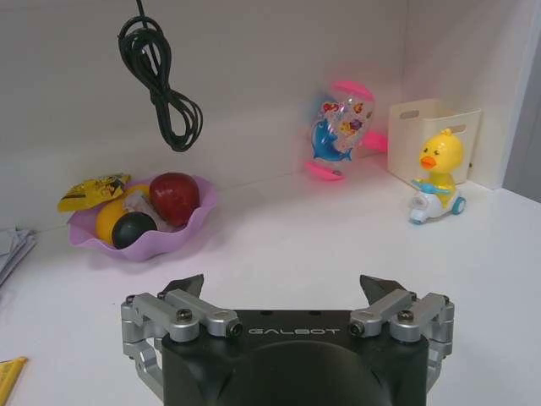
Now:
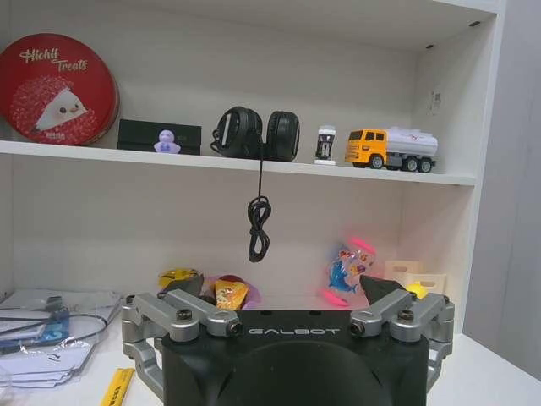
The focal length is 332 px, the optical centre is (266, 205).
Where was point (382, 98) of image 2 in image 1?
out of view
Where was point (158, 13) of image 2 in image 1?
out of view
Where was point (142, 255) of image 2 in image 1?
[36, 170]
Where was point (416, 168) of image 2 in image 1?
out of view
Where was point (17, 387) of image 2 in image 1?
out of view
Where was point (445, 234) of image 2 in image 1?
[484, 46]
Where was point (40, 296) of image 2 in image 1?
out of view
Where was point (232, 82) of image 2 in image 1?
out of view
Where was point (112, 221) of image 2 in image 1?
out of view
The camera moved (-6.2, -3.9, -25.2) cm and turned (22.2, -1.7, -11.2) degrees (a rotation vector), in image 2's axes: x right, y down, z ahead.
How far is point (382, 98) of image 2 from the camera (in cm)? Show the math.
Match in image 1: out of view, so can't triangulate
Depth ~ 86.8 cm
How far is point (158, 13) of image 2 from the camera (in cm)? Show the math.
Match in image 1: out of view, so can't triangulate
Depth ~ 72.7 cm
